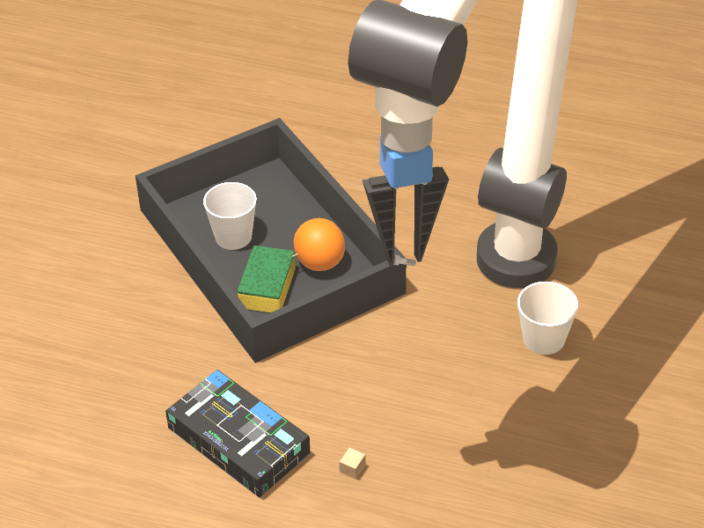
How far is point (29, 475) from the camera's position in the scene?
2.101 m

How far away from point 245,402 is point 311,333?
0.593 ft

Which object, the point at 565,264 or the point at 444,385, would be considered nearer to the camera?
the point at 444,385

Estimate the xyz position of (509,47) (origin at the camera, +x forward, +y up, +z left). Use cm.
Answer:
(274.4, 38.4, -28.1)

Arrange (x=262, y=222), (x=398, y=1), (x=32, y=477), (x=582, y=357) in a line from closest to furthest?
(x=32, y=477)
(x=582, y=357)
(x=262, y=222)
(x=398, y=1)

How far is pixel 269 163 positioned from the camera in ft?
8.315

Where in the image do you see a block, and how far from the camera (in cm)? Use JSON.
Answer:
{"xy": [352, 463], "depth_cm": 207.6}

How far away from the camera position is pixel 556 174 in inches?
87.19

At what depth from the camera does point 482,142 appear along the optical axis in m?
2.567

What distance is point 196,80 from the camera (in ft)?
8.836

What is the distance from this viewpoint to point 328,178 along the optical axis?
2.400 meters

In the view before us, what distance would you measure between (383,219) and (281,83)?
919 mm

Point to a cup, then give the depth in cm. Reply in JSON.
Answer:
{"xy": [231, 214], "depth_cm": 241.8}

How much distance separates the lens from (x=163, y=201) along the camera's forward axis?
236.8cm

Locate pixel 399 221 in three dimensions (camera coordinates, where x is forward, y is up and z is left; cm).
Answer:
(243.8, 6.7, -7.4)

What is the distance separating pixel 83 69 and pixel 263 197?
47.6 centimetres

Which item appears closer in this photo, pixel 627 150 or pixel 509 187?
pixel 509 187

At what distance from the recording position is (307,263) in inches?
91.47

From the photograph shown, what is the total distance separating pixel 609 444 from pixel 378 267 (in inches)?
16.65
